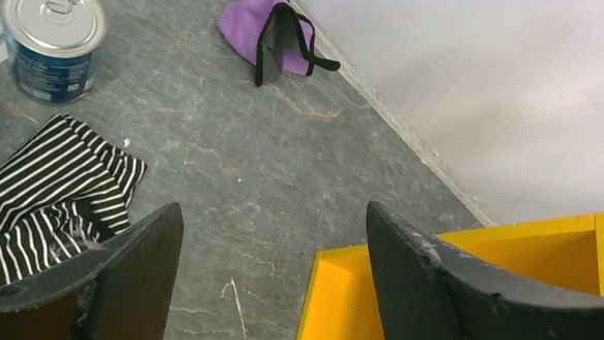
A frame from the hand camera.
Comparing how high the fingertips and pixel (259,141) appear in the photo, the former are lower.
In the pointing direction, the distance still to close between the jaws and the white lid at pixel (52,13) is 24.8cm.
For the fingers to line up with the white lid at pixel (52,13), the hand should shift 19.7cm to the left.
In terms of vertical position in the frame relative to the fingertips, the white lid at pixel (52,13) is further up.
